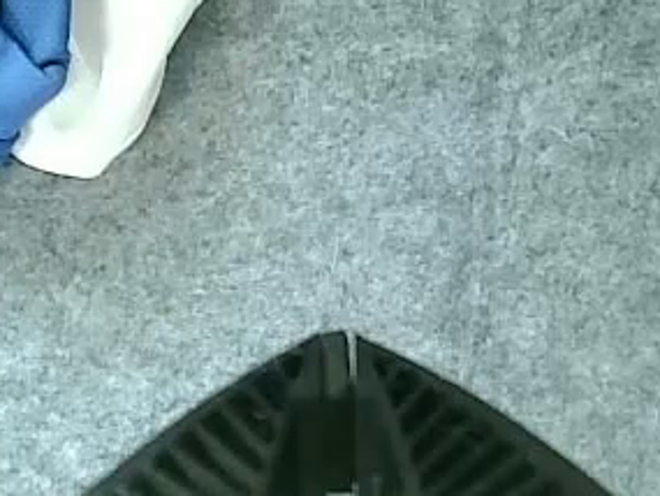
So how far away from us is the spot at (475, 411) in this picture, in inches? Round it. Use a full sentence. The spot at (475, 411) has a depth from the camera of 5 in.
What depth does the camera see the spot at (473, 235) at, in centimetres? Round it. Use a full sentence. In camera coordinates, the spot at (473, 235) has a depth of 25 cm.
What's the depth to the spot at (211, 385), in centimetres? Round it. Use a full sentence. The spot at (211, 385) sits 27 cm from the camera.
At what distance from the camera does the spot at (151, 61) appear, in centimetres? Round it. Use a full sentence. The depth of the spot at (151, 61) is 23 cm.
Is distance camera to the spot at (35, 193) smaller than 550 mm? Yes
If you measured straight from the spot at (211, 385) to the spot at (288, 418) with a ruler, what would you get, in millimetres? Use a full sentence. The direct distance between the spot at (211, 385) and the spot at (288, 418) works out to 158 mm.
